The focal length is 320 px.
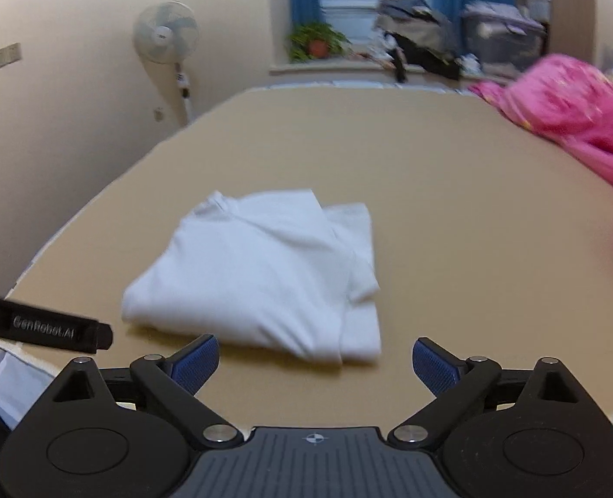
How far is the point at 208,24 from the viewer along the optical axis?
1699 millimetres

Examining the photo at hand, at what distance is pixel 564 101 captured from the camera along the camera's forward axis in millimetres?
743

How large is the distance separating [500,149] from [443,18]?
1.772 m

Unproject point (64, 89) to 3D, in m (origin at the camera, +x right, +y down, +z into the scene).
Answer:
(-1.253, -0.840, 1.163)

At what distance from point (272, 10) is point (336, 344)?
222.4cm

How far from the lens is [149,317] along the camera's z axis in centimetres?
32.3

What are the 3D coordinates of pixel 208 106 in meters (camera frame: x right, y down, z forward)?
(-0.693, -1.006, 2.052)

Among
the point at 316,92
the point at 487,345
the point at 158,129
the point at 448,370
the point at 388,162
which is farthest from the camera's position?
the point at 158,129

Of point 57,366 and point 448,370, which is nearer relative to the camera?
point 448,370

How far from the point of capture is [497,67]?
163.7 cm

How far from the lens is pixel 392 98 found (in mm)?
1165

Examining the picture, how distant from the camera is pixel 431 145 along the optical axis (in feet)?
2.392

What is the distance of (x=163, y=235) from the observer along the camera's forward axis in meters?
0.502

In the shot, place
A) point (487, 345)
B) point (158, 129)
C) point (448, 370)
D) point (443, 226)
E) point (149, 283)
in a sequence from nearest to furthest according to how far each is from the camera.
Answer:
point (448, 370), point (487, 345), point (149, 283), point (443, 226), point (158, 129)

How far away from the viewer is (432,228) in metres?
0.458

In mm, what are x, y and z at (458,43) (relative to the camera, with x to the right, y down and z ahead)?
(1082, -1506, 1804)

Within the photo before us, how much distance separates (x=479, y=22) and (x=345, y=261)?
2.239m

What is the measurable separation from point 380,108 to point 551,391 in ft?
3.645

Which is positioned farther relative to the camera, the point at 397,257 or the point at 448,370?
the point at 397,257

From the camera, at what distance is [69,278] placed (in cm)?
43.7

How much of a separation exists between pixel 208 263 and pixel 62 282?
0.310 metres

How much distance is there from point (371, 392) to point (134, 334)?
0.279 m

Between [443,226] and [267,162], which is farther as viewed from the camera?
[267,162]
